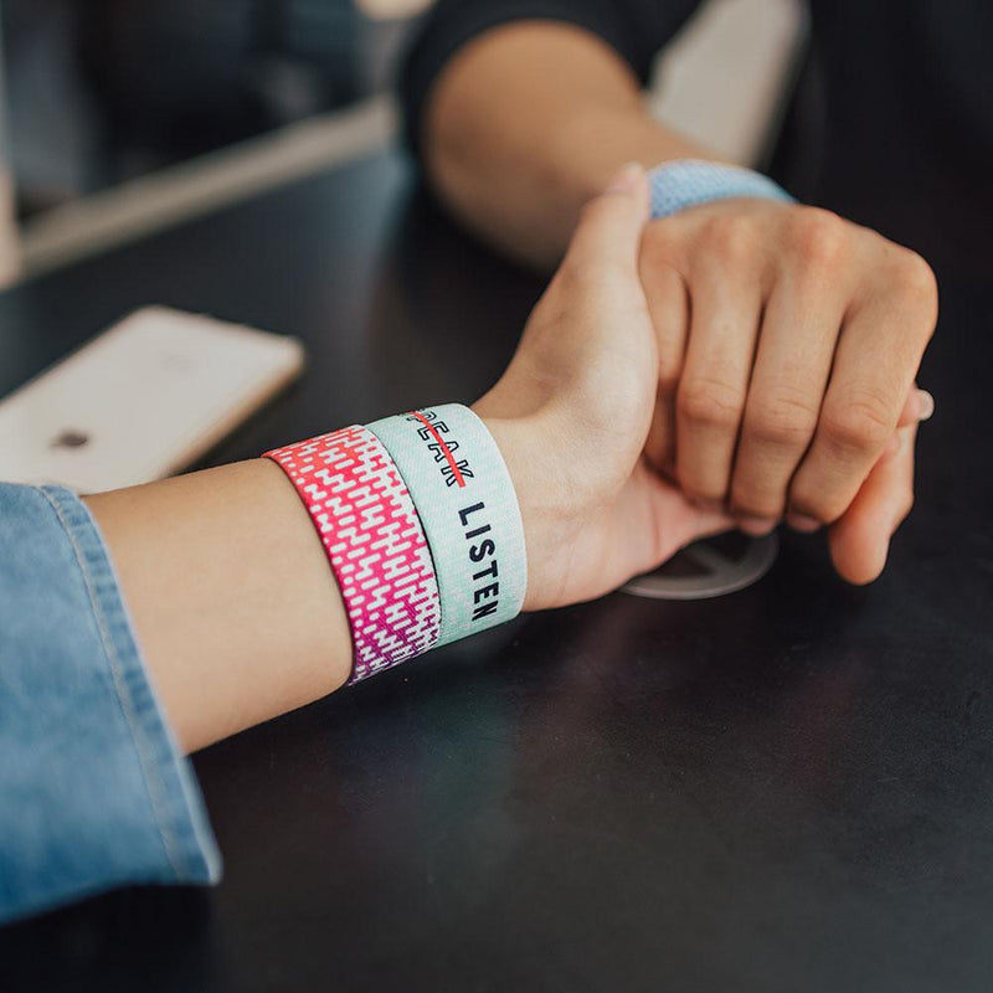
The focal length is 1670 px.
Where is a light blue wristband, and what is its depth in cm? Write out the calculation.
Pixel: (461, 513)
Opposite edges: (431, 408), (495, 622)
Size in the image = √((495 − 431)² + (622 − 408)²) = 223 px
Real size ≈ 5.4 cm
Depth = focal length × real size / size in the image = 1670 × 5.4 / 223 = 40.4 cm
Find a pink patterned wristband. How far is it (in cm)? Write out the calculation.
Pixel: (369, 543)
Opposite edges: (332, 433), (408, 657)
Size in the image = √((408 − 332)² + (657 − 433)²) = 237 px
Real size ≈ 5.6 cm
Depth = focal length × real size / size in the image = 1670 × 5.6 / 237 = 39.5 cm
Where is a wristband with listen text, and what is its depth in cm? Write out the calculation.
Pixel: (412, 530)
Opposite edges: (375, 423), (454, 639)
Size in the image = √((454 − 375)² + (639 − 423)²) = 230 px
Real size ≈ 5.5 cm
Depth = focal length × real size / size in the image = 1670 × 5.5 / 230 = 39.9 cm
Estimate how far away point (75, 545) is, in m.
0.357
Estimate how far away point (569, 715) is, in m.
0.391
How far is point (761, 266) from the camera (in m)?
0.467
